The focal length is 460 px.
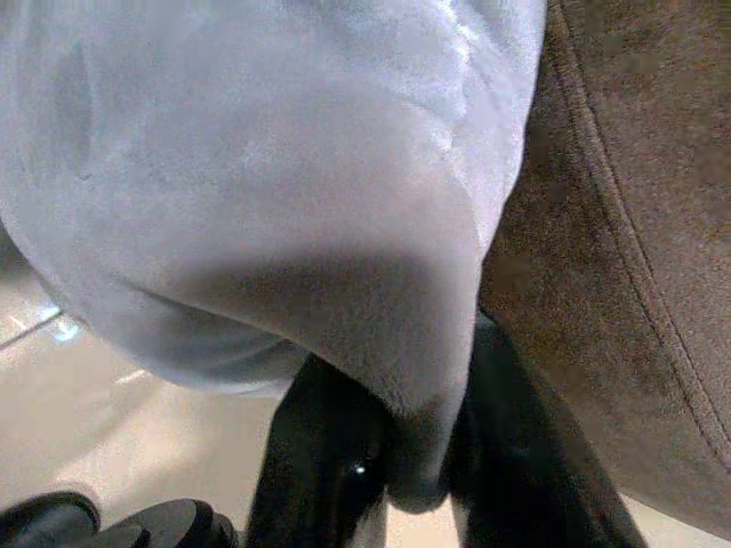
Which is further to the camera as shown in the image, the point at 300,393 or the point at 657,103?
the point at 657,103

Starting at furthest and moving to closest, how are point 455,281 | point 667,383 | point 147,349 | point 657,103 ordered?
point 667,383 > point 657,103 > point 147,349 > point 455,281

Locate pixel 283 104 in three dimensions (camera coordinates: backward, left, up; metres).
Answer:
(-0.067, 0.012, 0.024)

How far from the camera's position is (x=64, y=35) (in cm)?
9.2

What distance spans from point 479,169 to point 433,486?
54mm

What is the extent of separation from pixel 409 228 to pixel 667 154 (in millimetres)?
132

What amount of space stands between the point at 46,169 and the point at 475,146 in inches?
3.63

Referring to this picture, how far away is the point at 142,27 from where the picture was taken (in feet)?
0.258

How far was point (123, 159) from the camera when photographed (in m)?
0.079

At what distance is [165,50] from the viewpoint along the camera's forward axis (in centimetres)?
7.6

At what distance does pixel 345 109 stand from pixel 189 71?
0.091ft

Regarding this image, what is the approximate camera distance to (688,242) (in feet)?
0.514

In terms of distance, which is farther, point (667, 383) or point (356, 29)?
point (667, 383)

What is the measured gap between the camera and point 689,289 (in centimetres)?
16.3

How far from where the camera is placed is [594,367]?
0.687ft

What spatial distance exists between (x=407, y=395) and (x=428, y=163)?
0.104 feet

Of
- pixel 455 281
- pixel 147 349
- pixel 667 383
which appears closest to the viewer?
pixel 455 281

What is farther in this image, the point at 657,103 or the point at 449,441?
the point at 657,103

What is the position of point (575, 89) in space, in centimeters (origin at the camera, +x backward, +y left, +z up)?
(-15.4, -7.0, 6.0)

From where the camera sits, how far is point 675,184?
0.151 metres

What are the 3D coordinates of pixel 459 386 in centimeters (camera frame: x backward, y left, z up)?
(-6.1, -1.2, -1.5)

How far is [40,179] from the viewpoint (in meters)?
0.105

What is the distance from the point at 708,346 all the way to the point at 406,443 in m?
0.161
